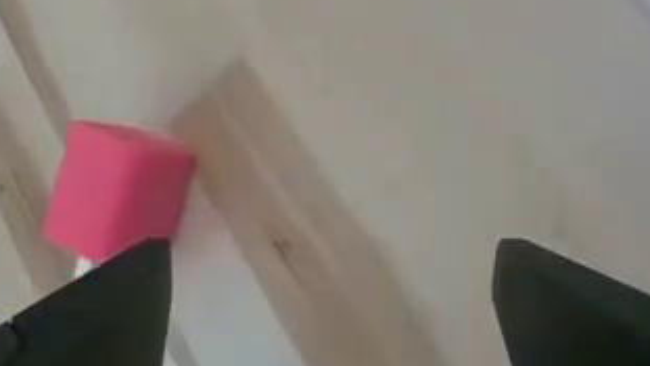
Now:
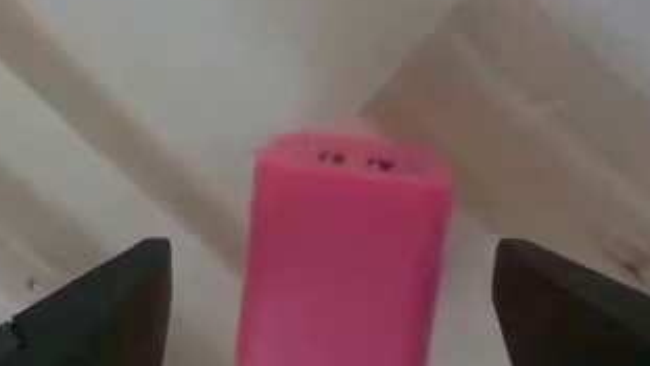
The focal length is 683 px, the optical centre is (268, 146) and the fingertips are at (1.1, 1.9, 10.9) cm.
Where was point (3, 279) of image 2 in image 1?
out of view
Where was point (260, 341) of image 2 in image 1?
[54, 219]
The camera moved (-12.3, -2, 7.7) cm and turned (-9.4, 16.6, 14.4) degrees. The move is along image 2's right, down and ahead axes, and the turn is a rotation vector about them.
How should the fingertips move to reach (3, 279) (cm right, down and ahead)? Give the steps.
In image 1: out of view, so can't triangulate
Estimated depth: about 16.0 cm
Right of the camera = (x - centre x) * depth / focal length = (3 - 268) * 16.0 / 683 = -6.2 cm
Down from the camera = (y - centre y) * depth / focal length = (279 - 146) * 16.0 / 683 = 3.1 cm
From the fingertips = (right, down, depth) - fingertips = (-6.2, 3.1, 16.0) - (1.1, 1.9, 10.9) = (-7.3, 1.2, 5.1) cm
Between the fingers? no
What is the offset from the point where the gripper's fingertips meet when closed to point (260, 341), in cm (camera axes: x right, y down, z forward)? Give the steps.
In image 1: (54, 219)
Lens distortion: small
Without the rotation = (54, 219) rotated by (9.4, -16.6, -14.4) degrees = (-171, 194)
Shift in x = -171 - 260 = -431 px
Pixels from centre = -171 - 268 = -439 px
Depth = (focal length * move right - pixels from centre * move ahead) / shift = (683 * (-12.3) - (-439) * 7.7) / (-431) = (-8400.9 - (-3380.3)) / (-431) = -5020.6 / (-431) = 11.6 cm
Right of the camera = (x - centre x) * depth / focal length = (260 - 268) * 11.6 / 683 = -0.1 cm
Down from the camera = (y - centre y) * depth / focal length = (341 - 146) * 11.6 / 683 = 3.3 cm
From the fingertips = (right, down, depth) - fingertips = (-0.1, 3.3, 11.6) - (1.1, 1.9, 10.9) = (-1.2, 1.4, 0.7) cm
Between the fingers? maybe
